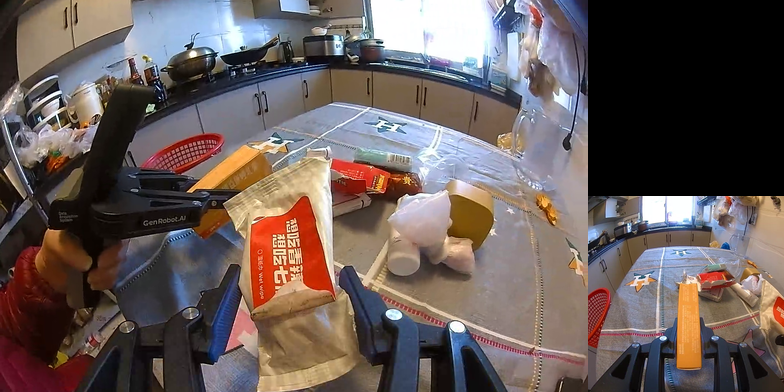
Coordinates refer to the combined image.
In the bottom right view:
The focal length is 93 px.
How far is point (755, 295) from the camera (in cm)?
19.0
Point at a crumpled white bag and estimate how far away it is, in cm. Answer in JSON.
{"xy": [753, 283], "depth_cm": 17.9}
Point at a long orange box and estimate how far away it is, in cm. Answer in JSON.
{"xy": [688, 316], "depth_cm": 9.6}
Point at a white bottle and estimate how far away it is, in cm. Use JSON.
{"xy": [745, 294], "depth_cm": 20.2}
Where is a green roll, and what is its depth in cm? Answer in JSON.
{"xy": [715, 266], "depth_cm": 23.4}
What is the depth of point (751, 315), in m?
0.182
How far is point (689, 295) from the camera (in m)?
0.110
